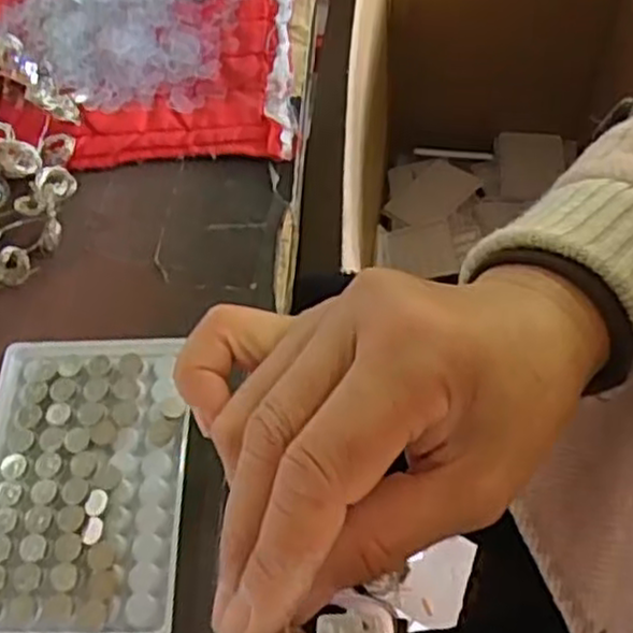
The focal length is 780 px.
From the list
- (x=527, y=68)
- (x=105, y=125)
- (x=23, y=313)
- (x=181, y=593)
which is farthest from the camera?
(x=527, y=68)

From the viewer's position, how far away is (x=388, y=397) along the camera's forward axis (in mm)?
194

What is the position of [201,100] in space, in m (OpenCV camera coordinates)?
(-0.067, -0.125, 0.440)

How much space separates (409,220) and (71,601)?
849 millimetres

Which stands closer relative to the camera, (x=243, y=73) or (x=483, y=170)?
(x=243, y=73)

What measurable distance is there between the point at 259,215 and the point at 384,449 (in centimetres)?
23.8

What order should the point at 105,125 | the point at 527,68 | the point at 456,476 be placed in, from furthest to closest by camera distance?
the point at 527,68
the point at 105,125
the point at 456,476

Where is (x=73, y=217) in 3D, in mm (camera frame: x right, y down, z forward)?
(-133, -54, 423)

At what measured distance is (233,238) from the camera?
1.343ft

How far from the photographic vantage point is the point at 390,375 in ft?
0.64

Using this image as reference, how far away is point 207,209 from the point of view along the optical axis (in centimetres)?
41.7

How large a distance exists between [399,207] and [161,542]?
0.83m

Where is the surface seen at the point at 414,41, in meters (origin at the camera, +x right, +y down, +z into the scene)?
(0.129, -0.362, 0.993)

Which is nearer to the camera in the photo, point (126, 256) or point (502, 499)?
point (502, 499)

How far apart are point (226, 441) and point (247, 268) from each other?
19.0 centimetres

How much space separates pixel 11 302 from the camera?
40.1cm

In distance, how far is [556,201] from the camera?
0.29 metres

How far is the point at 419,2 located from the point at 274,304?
0.68 m

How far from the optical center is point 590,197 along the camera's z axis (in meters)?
0.28

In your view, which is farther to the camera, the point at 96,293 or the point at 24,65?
the point at 24,65

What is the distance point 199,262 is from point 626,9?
0.79 meters

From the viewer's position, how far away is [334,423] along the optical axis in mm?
194

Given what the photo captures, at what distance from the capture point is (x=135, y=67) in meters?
0.45
